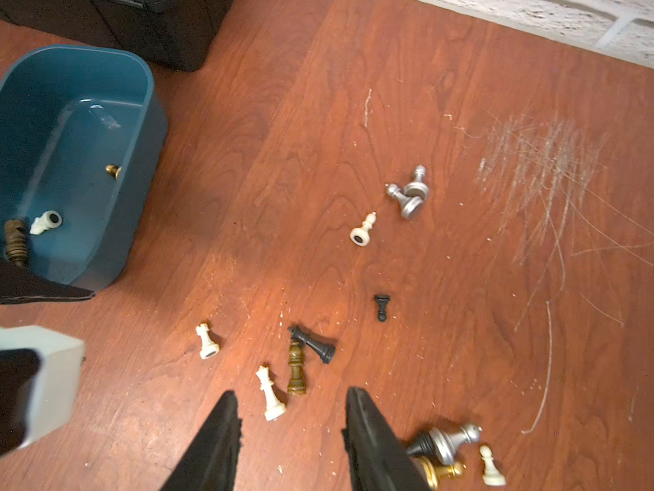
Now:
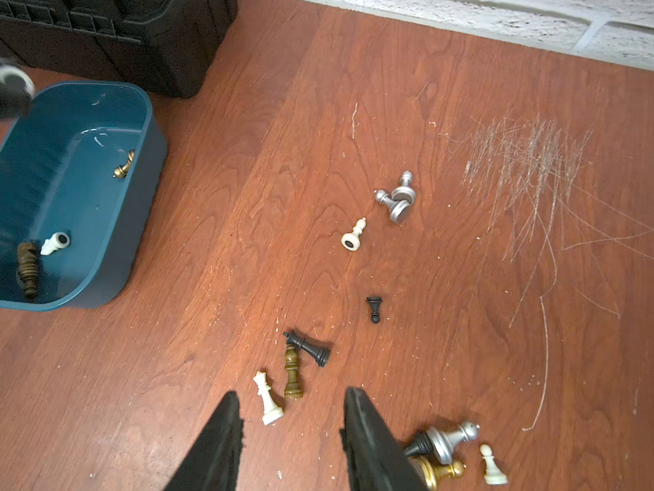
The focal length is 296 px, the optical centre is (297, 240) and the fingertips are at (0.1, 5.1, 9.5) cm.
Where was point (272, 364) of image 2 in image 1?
[275, 359]
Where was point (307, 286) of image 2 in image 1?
[313, 280]
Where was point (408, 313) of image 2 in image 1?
[415, 312]
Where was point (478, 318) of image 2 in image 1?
[485, 321]
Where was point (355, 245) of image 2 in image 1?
[364, 240]
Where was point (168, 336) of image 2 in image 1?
[168, 326]
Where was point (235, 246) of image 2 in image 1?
[239, 235]
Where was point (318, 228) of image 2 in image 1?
[326, 220]
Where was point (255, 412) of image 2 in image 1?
[257, 407]
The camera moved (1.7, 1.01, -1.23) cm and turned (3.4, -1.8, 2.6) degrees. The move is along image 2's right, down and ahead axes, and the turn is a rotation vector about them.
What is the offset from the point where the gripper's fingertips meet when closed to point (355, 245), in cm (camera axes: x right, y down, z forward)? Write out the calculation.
Same point in image 1: (364, 240)
Lens distortion: small
Without the rotation = (364, 240) rotated by (-3.4, 1.8, -2.6) degrees = (374, 254)
Shift in x = 374 - 355 = 19 px
Pixels from centre = 374 - 297 = 77 px
Depth = (focal length × move right - pixels from centre × move ahead) / shift = (296 × 1.7 - 77 × (-1.23)) / 19 = (503.2 - (-94.71)) / 19 = 597.91 / 19 = 31.5 cm
Right of the camera = (x - centre x) × depth / focal length = (355 - 297) × 31.5 / 296 = 6.2 cm
Down from the camera = (y - centre y) × depth / focal length = (245 - 240) × 31.5 / 296 = 0.5 cm
Offset = (right, down, depth) - fingertips = (6.2, 0.5, 31.5) - (0.1, 5.1, 9.5) = (6.1, -4.6, 22.0) cm
Between the fingers? no
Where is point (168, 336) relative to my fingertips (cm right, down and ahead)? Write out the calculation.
Same point in image 1: (168, 326)
Lens distortion: small, but non-square pixels can throw off triangulation
Estimated depth ≈ 30.3 cm
Right of the camera ≈ -13.1 cm
Down from the camera ≈ 9.1 cm
Offset = (right, down, depth) - fingertips = (-13.1, 9.1, 30.3) - (0.1, 5.1, 9.5) = (-13.2, 4.0, 20.8) cm
Between the fingers? no
